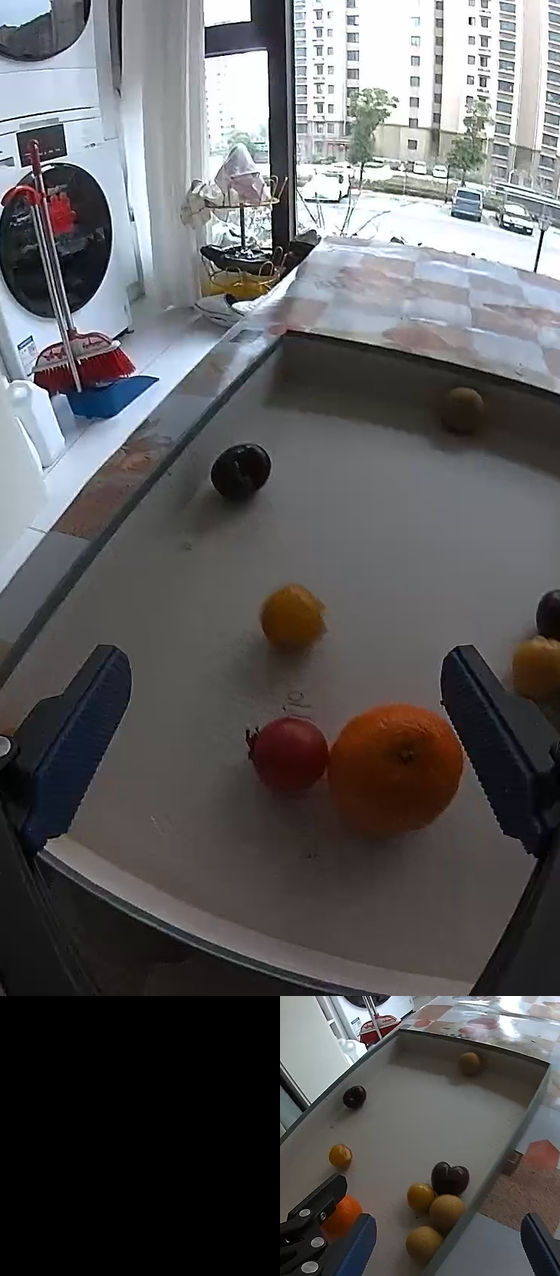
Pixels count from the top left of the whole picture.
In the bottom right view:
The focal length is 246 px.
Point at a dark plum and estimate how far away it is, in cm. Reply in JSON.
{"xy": [450, 1177], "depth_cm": 17.7}
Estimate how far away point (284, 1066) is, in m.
0.727
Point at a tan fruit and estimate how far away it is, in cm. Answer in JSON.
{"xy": [447, 1211], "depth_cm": 16.3}
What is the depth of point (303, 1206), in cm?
12.3
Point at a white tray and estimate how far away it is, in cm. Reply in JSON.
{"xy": [514, 1135], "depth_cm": 18.1}
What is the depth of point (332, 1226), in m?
0.161
